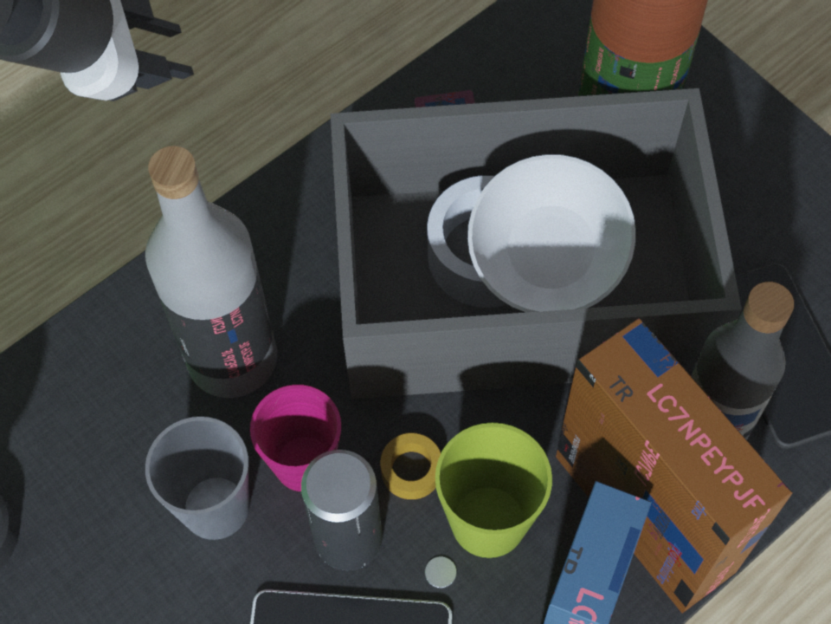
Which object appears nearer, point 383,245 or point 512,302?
point 512,302

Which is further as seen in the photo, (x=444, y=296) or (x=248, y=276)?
(x=444, y=296)

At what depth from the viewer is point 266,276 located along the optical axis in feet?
4.00

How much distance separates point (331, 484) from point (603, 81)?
0.41 meters

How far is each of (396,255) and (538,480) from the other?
0.26 m

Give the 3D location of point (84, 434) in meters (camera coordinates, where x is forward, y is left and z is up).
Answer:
(1.157, 0.270, -0.100)

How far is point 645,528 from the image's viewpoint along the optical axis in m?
1.05

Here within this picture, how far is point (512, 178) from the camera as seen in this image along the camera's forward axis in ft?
3.75

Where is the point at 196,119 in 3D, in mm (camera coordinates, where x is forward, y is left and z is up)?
(2014, 312, 273)

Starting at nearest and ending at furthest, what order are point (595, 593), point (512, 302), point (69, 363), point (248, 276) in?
1. point (595, 593)
2. point (248, 276)
3. point (512, 302)
4. point (69, 363)

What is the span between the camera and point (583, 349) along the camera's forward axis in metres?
1.11

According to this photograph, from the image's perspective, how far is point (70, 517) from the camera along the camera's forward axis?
3.695 ft

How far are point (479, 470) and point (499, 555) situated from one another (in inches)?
2.75

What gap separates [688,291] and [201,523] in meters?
0.45

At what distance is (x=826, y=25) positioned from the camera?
207.1 centimetres

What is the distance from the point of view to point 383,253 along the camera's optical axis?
1223mm

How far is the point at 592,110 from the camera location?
1.15 m
